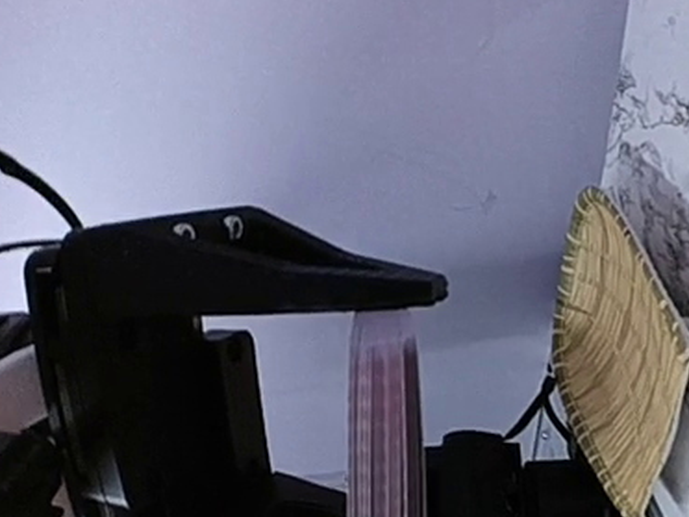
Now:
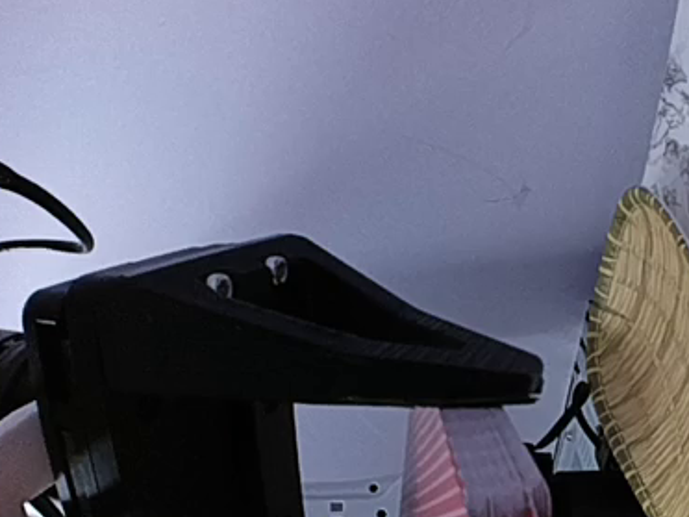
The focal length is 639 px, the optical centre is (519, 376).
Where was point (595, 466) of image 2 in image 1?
[566, 456]
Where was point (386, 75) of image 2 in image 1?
[356, 92]
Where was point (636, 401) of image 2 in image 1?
[599, 390]
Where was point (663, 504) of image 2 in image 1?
[623, 483]
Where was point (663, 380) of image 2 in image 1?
[623, 368]
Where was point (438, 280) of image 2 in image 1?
hidden
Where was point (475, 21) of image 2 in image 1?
[437, 39]
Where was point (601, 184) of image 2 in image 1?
[564, 189]
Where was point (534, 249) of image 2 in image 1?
[503, 254]
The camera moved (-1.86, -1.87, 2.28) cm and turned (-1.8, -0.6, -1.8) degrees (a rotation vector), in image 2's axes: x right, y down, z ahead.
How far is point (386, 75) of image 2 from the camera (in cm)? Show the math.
Match in image 1: (356, 92)
Lens distortion: too large to triangulate
Depth ≈ 44.7 cm
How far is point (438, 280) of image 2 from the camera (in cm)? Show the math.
Match in image 1: hidden, so can't triangulate
Depth ≈ 56.5 cm
